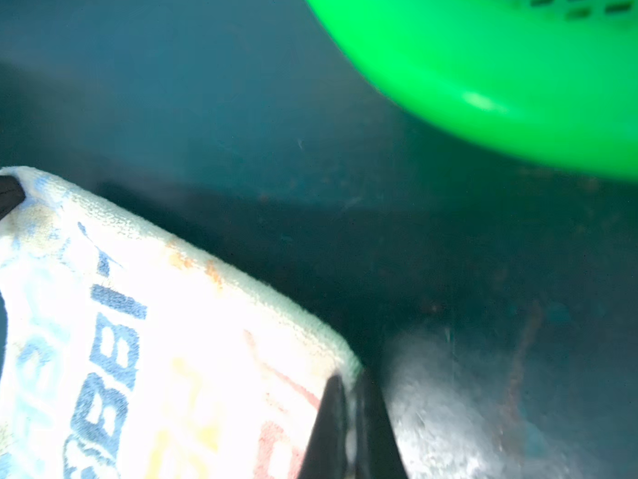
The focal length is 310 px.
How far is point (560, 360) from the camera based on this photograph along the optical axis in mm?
112

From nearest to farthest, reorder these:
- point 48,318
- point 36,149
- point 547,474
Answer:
point 547,474 → point 48,318 → point 36,149

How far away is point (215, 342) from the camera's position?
0.14m

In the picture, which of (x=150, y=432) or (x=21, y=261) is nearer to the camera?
(x=150, y=432)

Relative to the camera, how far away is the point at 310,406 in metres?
0.11

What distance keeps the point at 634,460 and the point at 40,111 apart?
37.2cm

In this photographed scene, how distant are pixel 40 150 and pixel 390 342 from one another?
0.889ft

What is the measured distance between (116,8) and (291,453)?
261mm

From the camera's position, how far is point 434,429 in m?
0.13

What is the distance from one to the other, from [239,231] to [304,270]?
0.04m

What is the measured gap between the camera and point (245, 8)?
0.16 m

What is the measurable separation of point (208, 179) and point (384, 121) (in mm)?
100

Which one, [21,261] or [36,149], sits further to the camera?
[36,149]

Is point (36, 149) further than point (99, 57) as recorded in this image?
Yes

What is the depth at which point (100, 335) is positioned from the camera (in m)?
0.17

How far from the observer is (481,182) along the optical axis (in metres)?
0.12

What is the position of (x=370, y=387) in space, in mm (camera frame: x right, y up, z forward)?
(15, -38, 88)

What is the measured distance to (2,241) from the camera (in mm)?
200

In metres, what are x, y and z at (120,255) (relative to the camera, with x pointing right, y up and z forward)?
(-0.095, -0.006, 0.154)

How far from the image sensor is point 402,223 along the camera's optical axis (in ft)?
0.43

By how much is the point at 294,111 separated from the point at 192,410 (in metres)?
0.14

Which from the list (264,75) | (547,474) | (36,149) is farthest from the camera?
(36,149)

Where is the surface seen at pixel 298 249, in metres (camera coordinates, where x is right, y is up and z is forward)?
(-0.009, -0.004, 0.152)
